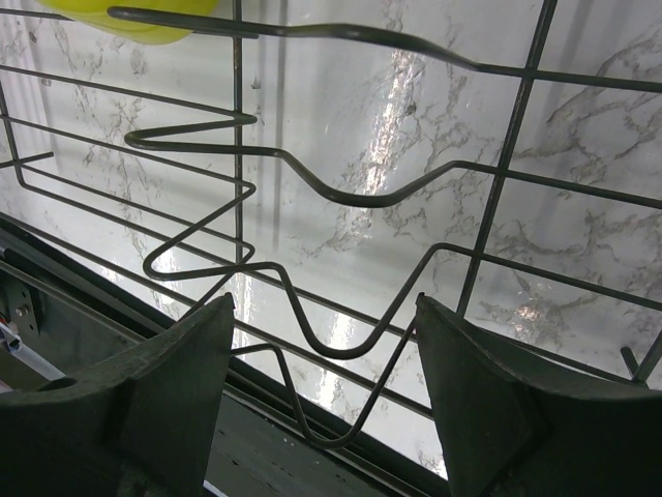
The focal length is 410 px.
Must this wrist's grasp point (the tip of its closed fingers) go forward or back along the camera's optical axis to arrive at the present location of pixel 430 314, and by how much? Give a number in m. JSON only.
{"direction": "back", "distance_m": 0.020}

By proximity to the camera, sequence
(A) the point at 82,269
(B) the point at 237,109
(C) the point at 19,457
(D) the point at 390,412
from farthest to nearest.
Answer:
(A) the point at 82,269 > (D) the point at 390,412 > (B) the point at 237,109 > (C) the point at 19,457

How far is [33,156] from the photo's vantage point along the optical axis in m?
0.29

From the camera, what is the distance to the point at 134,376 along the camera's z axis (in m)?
0.08

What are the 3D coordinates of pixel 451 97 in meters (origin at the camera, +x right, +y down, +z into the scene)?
(0.046, -0.056, 0.150)

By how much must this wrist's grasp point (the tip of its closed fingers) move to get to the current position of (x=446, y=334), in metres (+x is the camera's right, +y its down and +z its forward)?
(0.034, 0.003, -0.037)

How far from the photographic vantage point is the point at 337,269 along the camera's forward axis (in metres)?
0.20

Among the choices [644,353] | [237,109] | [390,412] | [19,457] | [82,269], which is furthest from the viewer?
[82,269]

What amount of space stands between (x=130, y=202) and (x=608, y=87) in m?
0.25

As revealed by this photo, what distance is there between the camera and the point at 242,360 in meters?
0.27

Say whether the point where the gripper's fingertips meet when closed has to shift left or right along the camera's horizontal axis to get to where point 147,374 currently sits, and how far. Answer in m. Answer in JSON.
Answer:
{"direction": "left", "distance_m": 0.034}

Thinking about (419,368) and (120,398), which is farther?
(419,368)

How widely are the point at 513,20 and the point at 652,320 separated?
11.6 centimetres

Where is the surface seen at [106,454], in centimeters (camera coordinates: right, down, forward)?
(-3.6, 3.3, 6.5)

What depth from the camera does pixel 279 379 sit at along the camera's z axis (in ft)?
0.85

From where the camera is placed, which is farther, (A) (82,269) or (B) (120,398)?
(A) (82,269)

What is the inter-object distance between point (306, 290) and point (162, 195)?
0.11m

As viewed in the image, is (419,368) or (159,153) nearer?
(419,368)

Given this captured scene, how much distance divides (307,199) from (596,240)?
0.397 ft

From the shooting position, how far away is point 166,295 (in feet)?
0.94

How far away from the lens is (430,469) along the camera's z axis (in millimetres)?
223

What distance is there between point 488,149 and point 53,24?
0.853 ft

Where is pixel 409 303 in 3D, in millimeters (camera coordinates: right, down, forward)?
(38, 26, 192)

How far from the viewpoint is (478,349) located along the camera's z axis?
3.66 inches

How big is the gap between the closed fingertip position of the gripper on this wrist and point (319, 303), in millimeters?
70

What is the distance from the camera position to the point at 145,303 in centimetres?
30.5

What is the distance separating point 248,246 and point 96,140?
5.11 inches
